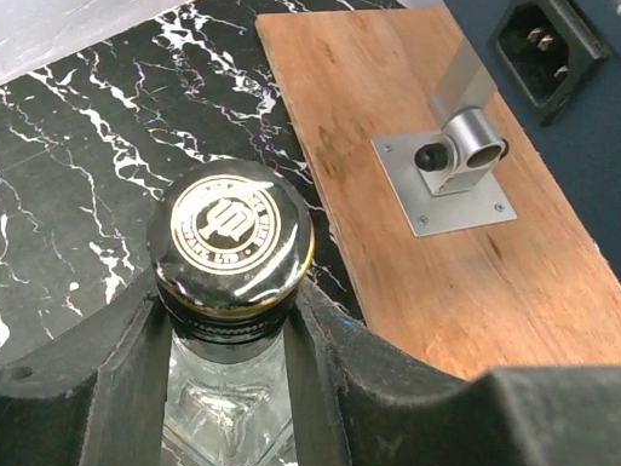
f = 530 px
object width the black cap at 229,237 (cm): 3
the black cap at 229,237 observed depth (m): 0.10
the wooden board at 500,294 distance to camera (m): 0.40
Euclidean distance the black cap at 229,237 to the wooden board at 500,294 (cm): 37
